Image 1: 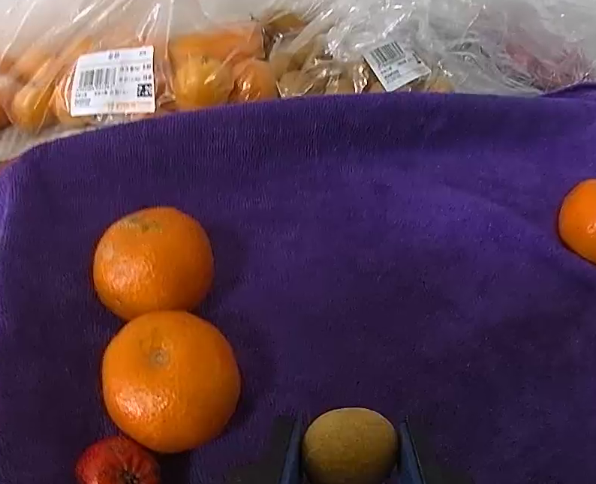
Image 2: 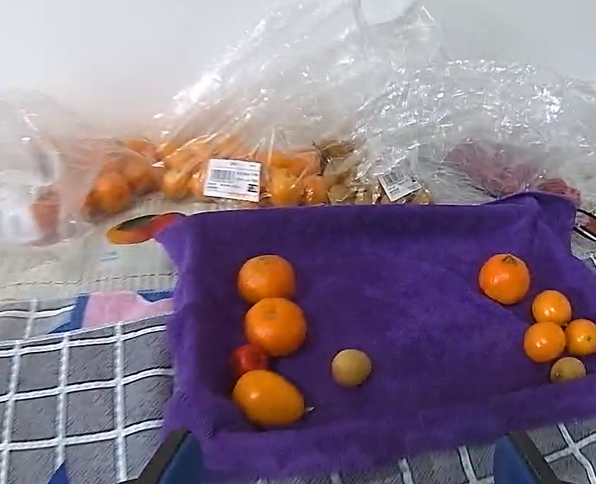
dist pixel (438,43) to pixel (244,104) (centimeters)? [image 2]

21.4

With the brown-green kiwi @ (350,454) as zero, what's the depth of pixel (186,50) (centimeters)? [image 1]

13.2

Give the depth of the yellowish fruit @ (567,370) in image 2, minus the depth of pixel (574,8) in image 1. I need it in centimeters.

6.1

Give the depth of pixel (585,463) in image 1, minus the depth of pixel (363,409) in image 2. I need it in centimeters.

-15.2

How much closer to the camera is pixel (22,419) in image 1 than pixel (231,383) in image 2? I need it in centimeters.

16.2

